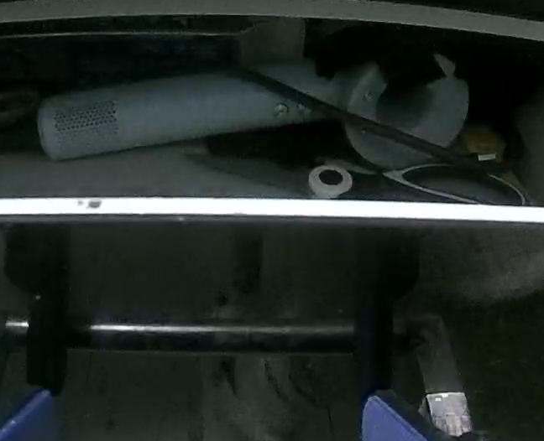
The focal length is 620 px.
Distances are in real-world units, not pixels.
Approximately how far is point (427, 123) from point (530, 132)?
0.218 feet

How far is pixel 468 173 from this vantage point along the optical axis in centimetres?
35.0

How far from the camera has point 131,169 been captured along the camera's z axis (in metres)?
0.35

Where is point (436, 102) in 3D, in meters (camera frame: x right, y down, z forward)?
(0.095, -0.068, 0.346)

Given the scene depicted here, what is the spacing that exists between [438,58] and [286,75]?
0.09m

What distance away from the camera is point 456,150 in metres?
0.36

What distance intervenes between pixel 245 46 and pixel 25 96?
0.449ft

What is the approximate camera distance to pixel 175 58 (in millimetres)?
353

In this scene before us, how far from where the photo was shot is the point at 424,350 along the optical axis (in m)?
0.14

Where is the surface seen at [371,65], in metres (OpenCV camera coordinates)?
(0.055, -0.084, 0.331)

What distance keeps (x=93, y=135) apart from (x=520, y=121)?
25.5cm

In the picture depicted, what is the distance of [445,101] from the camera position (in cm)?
34.7

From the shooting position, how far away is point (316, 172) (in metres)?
0.34

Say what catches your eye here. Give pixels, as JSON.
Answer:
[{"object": "small white ring", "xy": [332, 181]}]

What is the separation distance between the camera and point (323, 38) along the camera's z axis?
1.166ft
